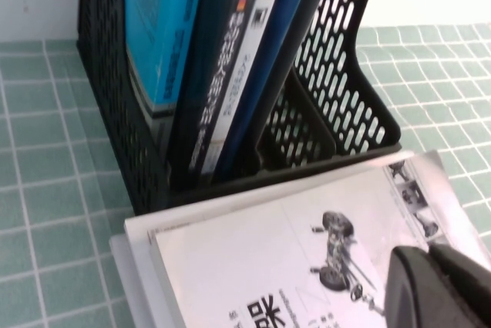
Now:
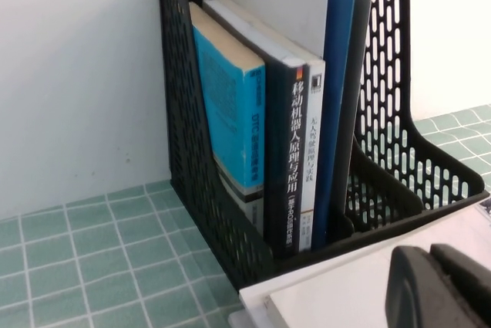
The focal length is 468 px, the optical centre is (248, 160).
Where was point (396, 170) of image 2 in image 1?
[323, 91]
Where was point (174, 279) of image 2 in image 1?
[62, 169]
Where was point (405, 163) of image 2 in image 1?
[334, 87]
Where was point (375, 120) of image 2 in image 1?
[319, 28]
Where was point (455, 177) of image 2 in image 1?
[375, 118]
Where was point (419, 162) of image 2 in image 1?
[347, 91]
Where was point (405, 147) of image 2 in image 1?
[339, 70]
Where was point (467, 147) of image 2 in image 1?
[399, 71]
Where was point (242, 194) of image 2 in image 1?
[150, 109]
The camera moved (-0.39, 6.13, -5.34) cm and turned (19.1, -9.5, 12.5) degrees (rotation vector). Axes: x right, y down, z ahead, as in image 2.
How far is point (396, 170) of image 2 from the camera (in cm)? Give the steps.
Match in image 1: (323, 91)
Lens distortion: small
With the camera's turn undone = (323, 91) rotated by (-19.1, 9.5, -12.5) degrees = (405, 224)
Shift in y = 224 - 170 = 54 px
Pixels from centre = 224 - 160 = 64 px
Depth = (focal length * move down - pixels from centre * move ahead) / shift = (468 * 6.13 - 64 * (-5.34)) / 54 = (2868.84 - (-341.76)) / 54 = 3210.6 / 54 = 59.5 cm
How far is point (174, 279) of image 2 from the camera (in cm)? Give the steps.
Match in image 1: (62, 169)
Lens distortion: small
With the camera's turn undone = (62, 169) rotated by (-19.1, 9.5, -12.5) degrees = (160, 361)
Shift in y = 361 - 279 = 82 px
Pixels from centre = 361 - 160 = 201 px
Depth = (focal length * move down - pixels from centre * move ahead) / shift = (468 * 6.13 - 201 * (-5.34)) / 82 = (2868.84 - (-1073.34)) / 82 = 3942.18 / 82 = 48.1 cm
